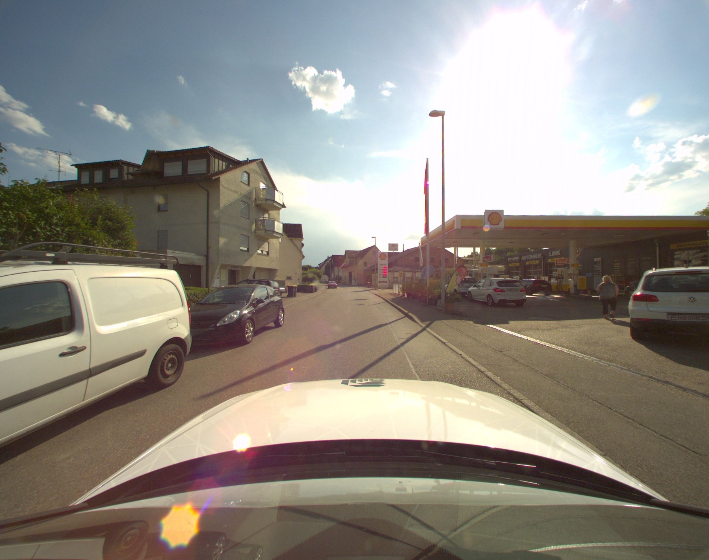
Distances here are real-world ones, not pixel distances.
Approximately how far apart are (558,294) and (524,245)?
19.0ft

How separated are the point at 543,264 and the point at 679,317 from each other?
31078 millimetres

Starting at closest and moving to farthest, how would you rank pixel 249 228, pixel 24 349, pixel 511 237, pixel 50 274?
pixel 24 349 < pixel 50 274 < pixel 511 237 < pixel 249 228

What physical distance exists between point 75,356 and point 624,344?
30.2 feet

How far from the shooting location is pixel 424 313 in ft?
35.9

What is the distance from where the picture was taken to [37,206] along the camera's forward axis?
5531 mm

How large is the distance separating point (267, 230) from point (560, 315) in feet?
70.2

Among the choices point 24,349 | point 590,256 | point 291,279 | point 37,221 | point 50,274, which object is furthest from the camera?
point 291,279

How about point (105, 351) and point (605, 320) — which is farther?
point (605, 320)

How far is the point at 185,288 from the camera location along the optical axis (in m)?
4.56

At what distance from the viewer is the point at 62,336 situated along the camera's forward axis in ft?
8.40

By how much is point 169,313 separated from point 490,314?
1084 centimetres

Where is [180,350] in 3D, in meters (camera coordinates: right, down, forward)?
(-2.82, 1.13, 4.18)

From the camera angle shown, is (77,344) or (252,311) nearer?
(77,344)

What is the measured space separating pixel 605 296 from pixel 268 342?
11333mm

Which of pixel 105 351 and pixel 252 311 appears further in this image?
pixel 252 311

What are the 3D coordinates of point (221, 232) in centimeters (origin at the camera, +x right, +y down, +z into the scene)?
(-1017, -333, 1955)

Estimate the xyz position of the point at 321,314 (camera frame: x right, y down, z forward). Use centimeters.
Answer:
(-173, 165, 1220)

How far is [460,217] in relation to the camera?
1681cm

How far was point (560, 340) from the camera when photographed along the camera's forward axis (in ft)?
21.0

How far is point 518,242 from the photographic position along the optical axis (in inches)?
946

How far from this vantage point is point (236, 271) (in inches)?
900

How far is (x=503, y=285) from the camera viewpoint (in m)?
14.2
